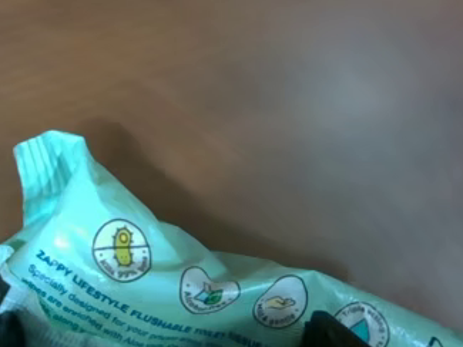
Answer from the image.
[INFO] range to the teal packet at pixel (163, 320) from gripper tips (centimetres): 0.6
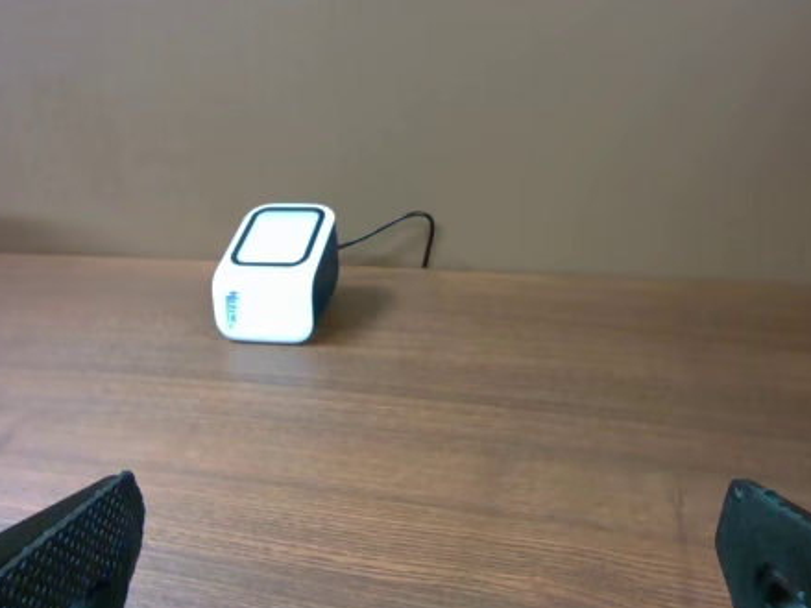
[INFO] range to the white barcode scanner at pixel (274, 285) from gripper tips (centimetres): 41.8
